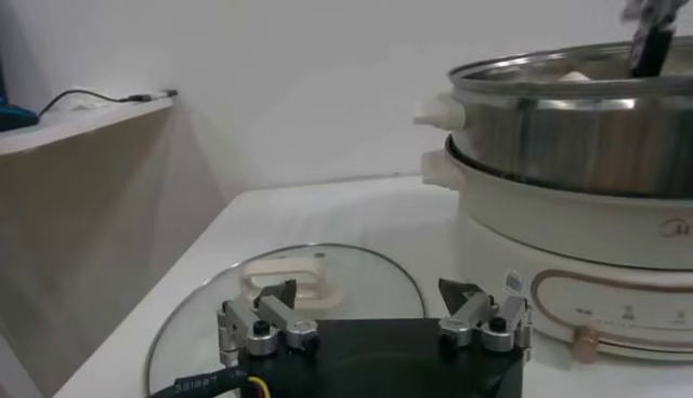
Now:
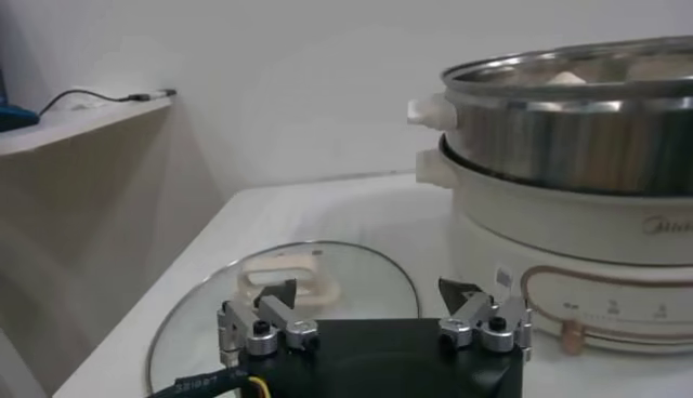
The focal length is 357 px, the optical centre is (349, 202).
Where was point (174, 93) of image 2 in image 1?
[176, 94]
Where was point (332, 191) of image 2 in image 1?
[335, 194]
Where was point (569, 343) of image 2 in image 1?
[581, 350]
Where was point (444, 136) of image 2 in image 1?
[451, 137]
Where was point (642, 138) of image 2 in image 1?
[662, 138]
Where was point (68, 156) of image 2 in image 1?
[68, 157]
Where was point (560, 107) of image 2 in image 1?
[571, 105]
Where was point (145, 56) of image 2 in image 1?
[147, 57]
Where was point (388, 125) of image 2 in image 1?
[391, 127]
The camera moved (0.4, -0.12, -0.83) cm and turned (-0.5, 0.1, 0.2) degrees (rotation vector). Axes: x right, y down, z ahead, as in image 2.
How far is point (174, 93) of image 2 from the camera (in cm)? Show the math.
Same point in image 1: (176, 94)
Lens distortion: small
With the camera's turn undone = (176, 94) rotated by (0.5, -0.1, -0.2) degrees = (174, 91)
Disparity in y = 91 - 93 = -2 px, too small to triangulate
Depth by eye ≈ 69.0 cm
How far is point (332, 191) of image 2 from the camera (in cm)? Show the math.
Same point in image 1: (335, 194)
Lens distortion: small
With the camera's turn undone = (335, 194) rotated by (0.5, -0.1, -0.2) degrees = (334, 191)
Disparity in x = 334 - 332 = 2 px, too small to triangulate
Depth by eye ≈ 68.5 cm
